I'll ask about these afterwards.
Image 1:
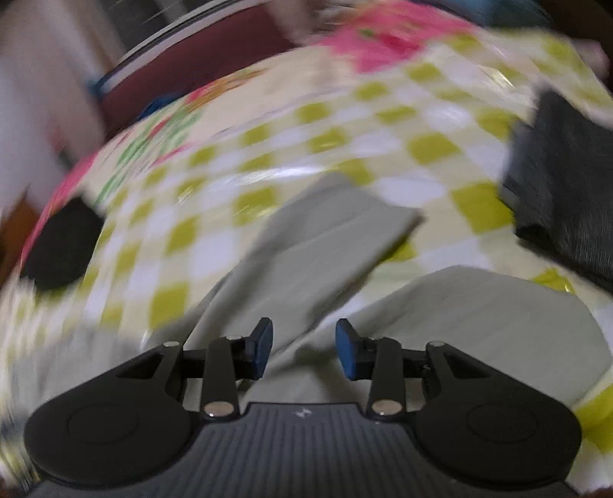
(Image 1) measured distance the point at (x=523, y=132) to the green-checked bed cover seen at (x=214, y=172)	43.4cm
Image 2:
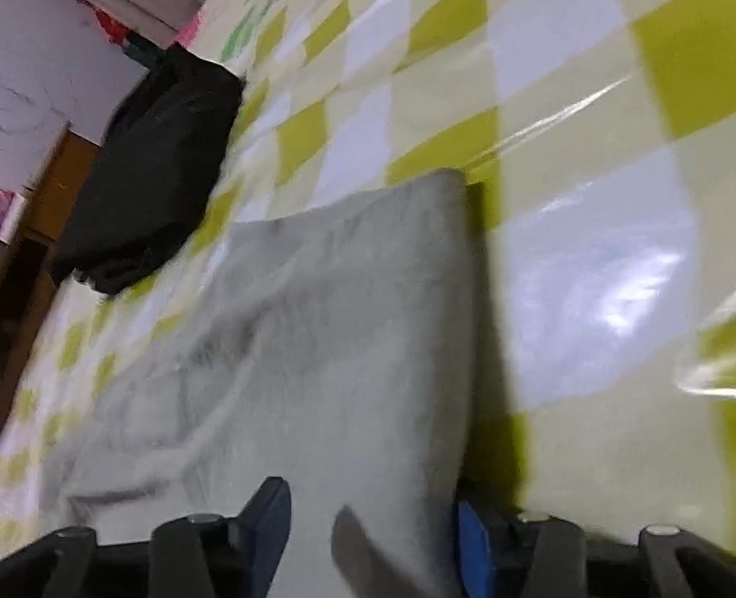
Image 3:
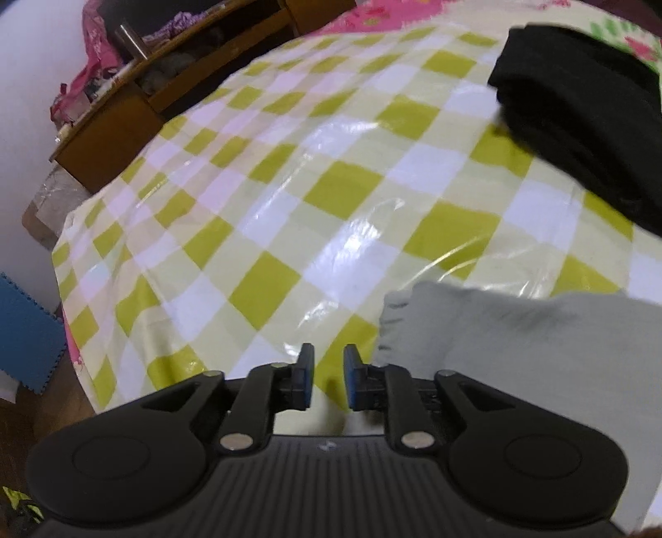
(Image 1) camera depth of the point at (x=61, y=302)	37.9cm
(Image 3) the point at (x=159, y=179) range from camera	43.6cm
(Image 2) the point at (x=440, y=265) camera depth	15.9cm
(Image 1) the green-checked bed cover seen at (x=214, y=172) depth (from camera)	43.5cm
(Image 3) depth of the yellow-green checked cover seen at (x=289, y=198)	28.9cm
